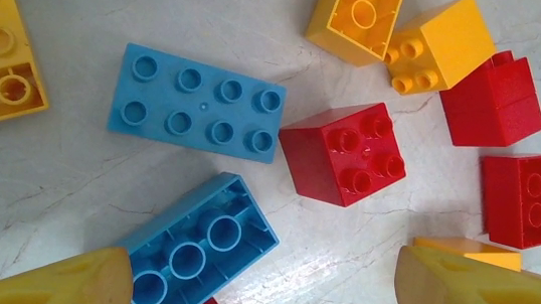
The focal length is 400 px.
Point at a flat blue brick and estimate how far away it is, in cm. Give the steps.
Pixel: (197, 103)
Edge pixels: (117, 86), (280, 122)
Size in pixels = sqrt((280 - 117)^2 + (122 - 86)^2) = 167 px
Actual size ≈ 6.3 cm
Distance = focal length * actual size / size in pixels = 400 * 6.3 / 167 = 15.1 cm
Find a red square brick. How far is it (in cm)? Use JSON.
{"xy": [341, 153], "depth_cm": 14.7}
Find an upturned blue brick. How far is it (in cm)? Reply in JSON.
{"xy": [200, 254], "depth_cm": 14.1}
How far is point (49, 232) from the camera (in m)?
0.143
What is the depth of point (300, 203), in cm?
18.2
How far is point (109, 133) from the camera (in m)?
0.152
